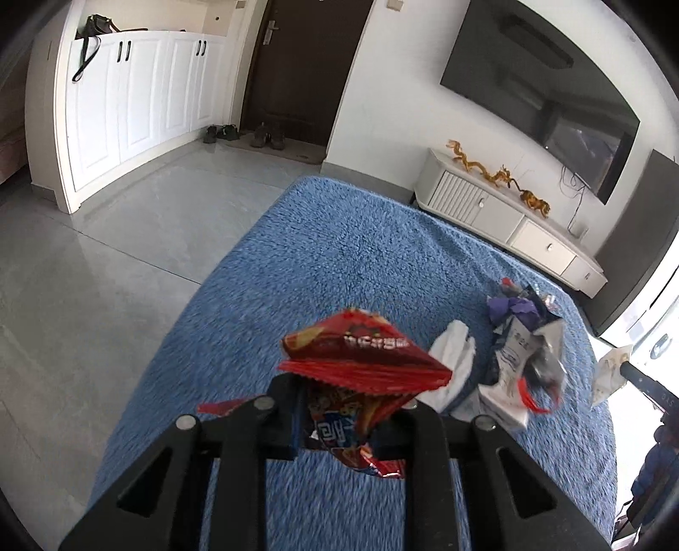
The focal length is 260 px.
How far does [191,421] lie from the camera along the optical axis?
2.48 inches

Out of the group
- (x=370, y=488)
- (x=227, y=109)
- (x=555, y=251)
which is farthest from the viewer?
(x=227, y=109)

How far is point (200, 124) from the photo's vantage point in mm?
1594

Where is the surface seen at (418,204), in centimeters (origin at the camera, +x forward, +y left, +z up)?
(139.8, -47.2, 46.6)

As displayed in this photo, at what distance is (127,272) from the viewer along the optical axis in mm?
712

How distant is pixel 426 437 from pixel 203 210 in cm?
124.9

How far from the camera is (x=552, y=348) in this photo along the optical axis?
171 mm

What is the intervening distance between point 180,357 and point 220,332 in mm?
35

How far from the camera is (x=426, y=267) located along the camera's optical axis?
11.54 inches

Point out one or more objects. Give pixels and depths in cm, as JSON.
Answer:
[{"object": "red snack bag", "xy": [361, 360], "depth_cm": 8.4}, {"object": "blue rug", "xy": [340, 263], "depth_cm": 25.7}, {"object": "white tissue", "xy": [456, 360], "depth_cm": 18.2}]

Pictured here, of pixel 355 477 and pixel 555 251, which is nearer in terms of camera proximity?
pixel 355 477

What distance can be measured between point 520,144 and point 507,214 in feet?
1.622

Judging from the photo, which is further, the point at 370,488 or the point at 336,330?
the point at 370,488

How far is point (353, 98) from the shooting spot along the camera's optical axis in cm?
124.2

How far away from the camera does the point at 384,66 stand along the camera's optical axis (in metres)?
1.060

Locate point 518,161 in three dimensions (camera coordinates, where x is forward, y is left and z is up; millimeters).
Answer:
(1199, -1146, 781)

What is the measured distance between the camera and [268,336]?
181 millimetres

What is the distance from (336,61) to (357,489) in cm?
228.1
